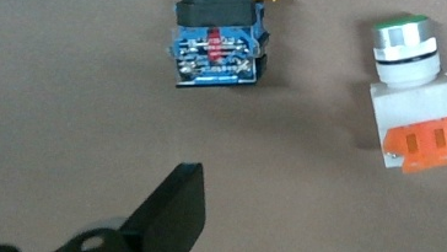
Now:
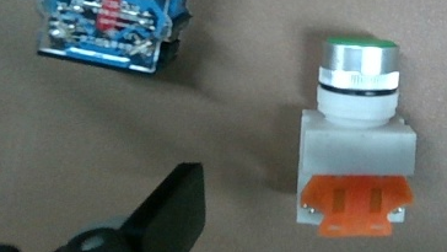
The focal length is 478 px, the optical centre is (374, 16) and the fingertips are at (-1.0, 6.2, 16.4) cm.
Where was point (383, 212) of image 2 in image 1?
out of view
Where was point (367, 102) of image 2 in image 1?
[416, 66]
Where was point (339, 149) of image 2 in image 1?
[402, 106]
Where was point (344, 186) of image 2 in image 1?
[413, 132]
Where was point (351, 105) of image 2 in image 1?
[404, 71]
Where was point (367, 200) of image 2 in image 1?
[433, 139]
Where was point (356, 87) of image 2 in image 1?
[404, 57]
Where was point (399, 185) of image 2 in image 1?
out of view
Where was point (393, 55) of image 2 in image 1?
[427, 26]
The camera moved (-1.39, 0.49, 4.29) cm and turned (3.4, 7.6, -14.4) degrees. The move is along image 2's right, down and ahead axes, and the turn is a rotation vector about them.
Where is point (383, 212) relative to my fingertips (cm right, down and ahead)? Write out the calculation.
Same point in image 1: out of view, so can't triangulate
Depth by eye ~ 14.9 cm
Right of the camera = (x - centre x) * depth / focal length = (383 - 374) * 14.9 / 478 = 0.3 cm
Down from the camera = (y - centre y) * depth / focal length = (212 - 16) * 14.9 / 478 = 6.1 cm
From the fingertips = (right, down, depth) - fingertips = (0.3, 6.1, 14.9) - (-1.0, 6.2, 16.4) = (1.3, -0.1, -1.5) cm
Between the fingers? yes
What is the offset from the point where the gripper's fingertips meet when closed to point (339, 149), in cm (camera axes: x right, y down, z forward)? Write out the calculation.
Same point in image 1: (402, 106)
Lens distortion: small
Without the rotation = (402, 106) rotated by (-3.4, -7.6, 14.4) degrees = (312, 132)
Parallax in x = 312 - 339 = -27 px
Pixels from centre = 312 - 374 = -62 px
Depth = (focal length * move right - pixels from centre * move ahead) / parallax = (478 * (-1.39) - (-62) * 4.29) / (-27) = (-664.42 - (-265.98)) / (-27) = -398.44 / (-27) = 14.8 cm
Right of the camera = (x - centre x) * depth / focal length = (339 - 374) * 14.8 / 478 = -1.1 cm
Down from the camera = (y - centre y) * depth / focal length = (149 - 16) * 14.8 / 478 = 4.1 cm
From the fingertips = (right, down, depth) - fingertips = (-1.1, 4.1, 14.8) - (-1.0, 6.2, 16.4) = (-0.1, -2.1, -1.6) cm
Between the fingers? no
